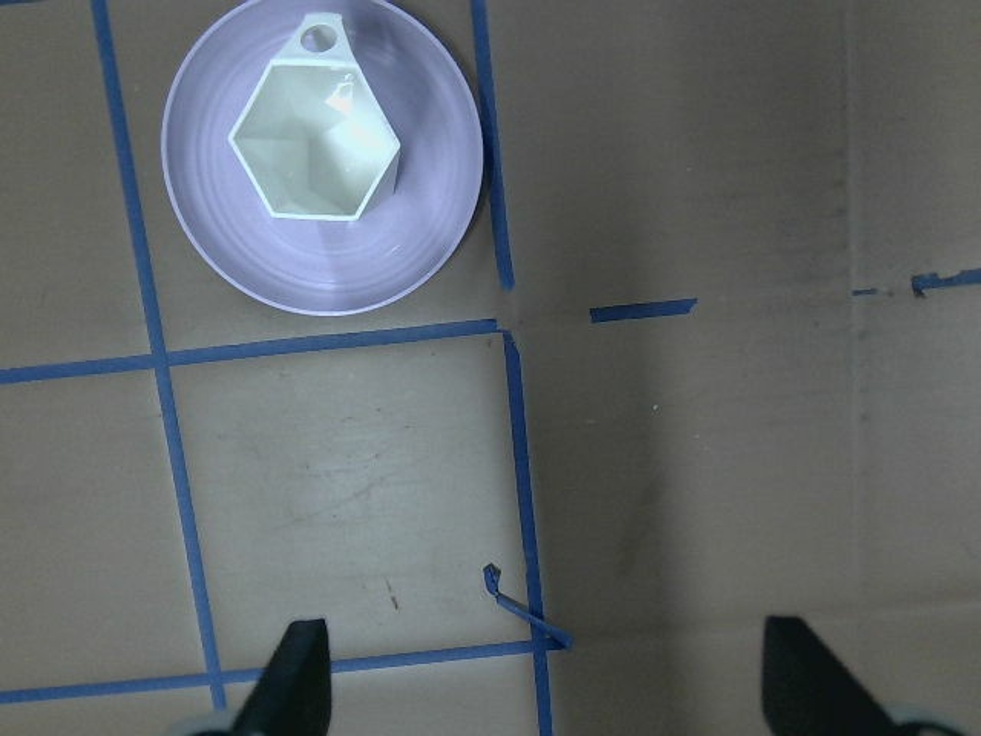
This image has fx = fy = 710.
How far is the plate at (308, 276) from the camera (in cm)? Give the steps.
Real size ≈ 20.0 cm
Opposite edges: (161, 157), (482, 157)
Size in pixels = 482 − 161 = 321 px
Distance from the camera = focal length × real size ÷ size in pixels = 710 × 20.0 ÷ 321 = 44.2 cm
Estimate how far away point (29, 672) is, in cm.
52.2
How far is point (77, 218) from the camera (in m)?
0.47
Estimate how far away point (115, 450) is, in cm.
49.6
